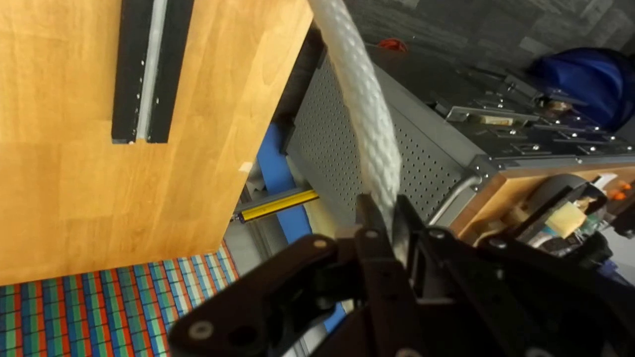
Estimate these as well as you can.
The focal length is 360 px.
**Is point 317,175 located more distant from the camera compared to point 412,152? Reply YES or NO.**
YES

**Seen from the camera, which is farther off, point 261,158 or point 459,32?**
point 459,32

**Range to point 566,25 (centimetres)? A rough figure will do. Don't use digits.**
two hundred forty-two centimetres

